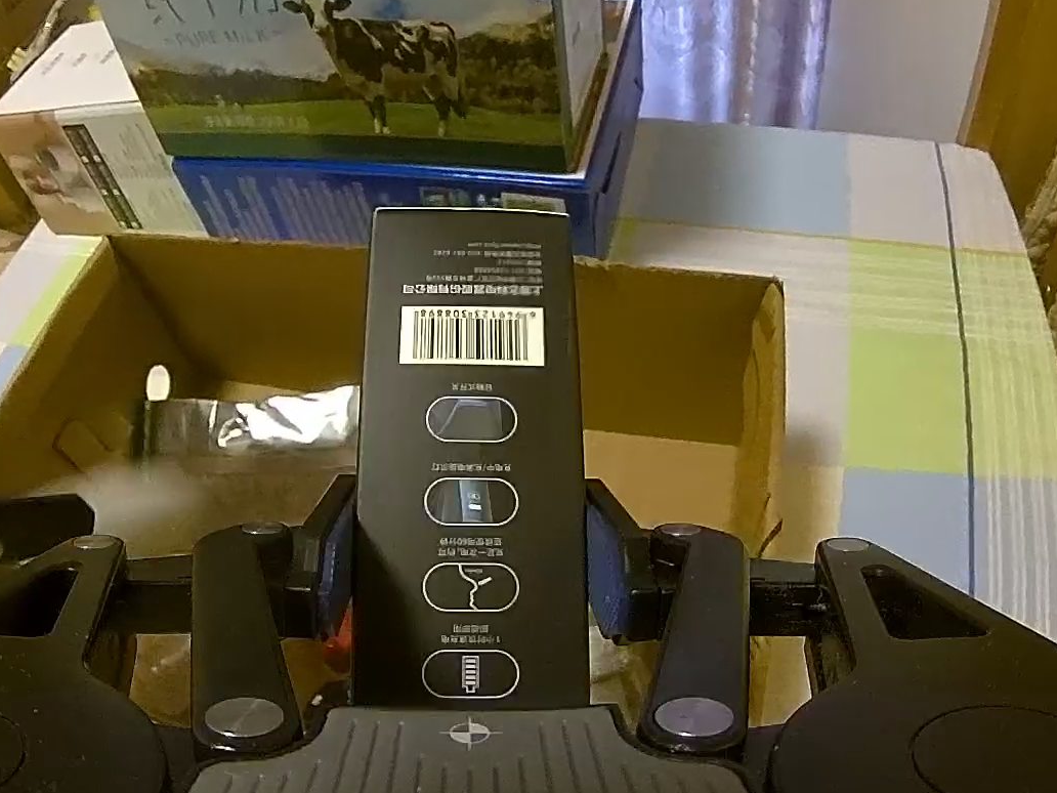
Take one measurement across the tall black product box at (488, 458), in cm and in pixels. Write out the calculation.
Actual size: about 3.8 cm
Endpoints: (358, 458), (582, 458)
Apparent size = 582 - 358 = 224 px
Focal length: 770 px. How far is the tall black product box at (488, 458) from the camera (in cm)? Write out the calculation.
Distance = focal length * actual size / apparent size = 770 * 3.8 / 224 = 13.1 cm
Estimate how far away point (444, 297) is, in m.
0.140
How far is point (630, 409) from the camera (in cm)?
37.8
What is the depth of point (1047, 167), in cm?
46.9
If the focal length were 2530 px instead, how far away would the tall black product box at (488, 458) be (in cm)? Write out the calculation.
Distance = focal length * actual size / apparent size = 2530 * 3.8 / 224 = 42.9 cm
